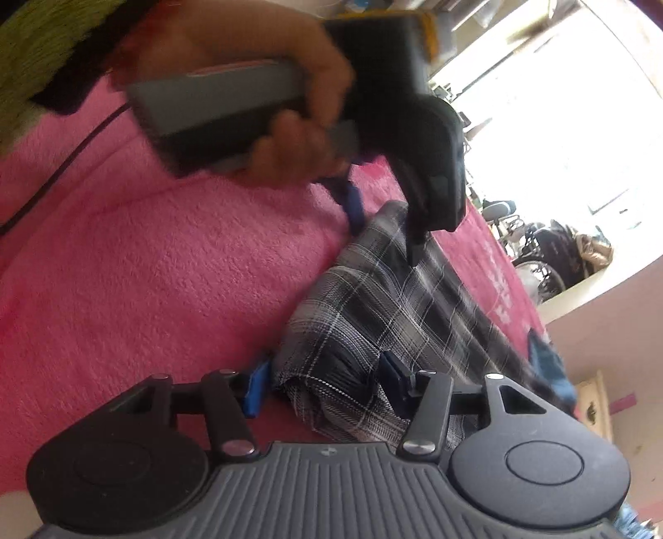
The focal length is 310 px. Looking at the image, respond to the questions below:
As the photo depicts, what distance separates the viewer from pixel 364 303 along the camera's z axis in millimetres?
183

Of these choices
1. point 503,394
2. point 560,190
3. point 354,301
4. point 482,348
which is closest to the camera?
point 503,394

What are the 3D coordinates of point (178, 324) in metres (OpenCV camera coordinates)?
(-0.066, 0.018, 0.123)

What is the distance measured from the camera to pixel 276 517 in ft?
0.13

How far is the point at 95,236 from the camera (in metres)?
0.11

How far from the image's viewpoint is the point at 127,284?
4.54 inches

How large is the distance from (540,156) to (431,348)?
253.9cm

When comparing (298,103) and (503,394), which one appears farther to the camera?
(298,103)

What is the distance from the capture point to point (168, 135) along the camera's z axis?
0.08m

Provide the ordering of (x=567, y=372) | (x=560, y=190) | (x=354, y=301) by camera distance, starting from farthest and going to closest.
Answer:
(x=560, y=190), (x=567, y=372), (x=354, y=301)

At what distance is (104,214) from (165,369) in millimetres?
82

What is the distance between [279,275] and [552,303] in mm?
1837

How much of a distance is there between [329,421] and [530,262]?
6.628ft

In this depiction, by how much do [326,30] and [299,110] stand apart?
1.84 inches

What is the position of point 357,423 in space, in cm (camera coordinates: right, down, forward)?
(1.3, 6.6, 13.4)

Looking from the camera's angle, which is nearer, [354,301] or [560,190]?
[354,301]

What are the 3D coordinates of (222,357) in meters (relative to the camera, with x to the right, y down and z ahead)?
(-0.047, 0.033, 0.130)

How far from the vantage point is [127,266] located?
11.9cm

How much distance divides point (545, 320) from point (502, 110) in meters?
1.69

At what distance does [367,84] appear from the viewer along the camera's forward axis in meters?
0.13

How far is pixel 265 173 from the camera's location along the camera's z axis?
0.12 metres

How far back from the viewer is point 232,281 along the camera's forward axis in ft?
0.49

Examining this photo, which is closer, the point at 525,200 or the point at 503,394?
the point at 503,394
